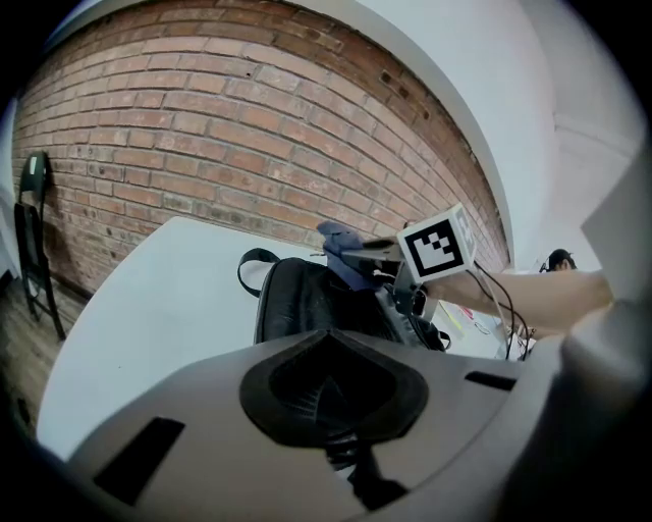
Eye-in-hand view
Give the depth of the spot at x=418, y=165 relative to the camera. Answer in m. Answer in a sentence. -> It's roughly 0.472 m from the lens.
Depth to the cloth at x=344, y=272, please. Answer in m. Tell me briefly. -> Somewhere near 0.260 m.
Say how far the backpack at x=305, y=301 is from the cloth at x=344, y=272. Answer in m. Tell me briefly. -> Straight line: 0.096 m.
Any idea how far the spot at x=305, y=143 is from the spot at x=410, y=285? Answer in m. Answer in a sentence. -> I'd say 0.432 m.
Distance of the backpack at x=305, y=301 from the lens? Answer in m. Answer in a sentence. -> It's 0.190 m away.
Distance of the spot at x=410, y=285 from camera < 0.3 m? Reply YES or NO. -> YES
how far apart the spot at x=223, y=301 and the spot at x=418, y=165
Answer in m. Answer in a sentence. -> The distance is about 0.721 m.
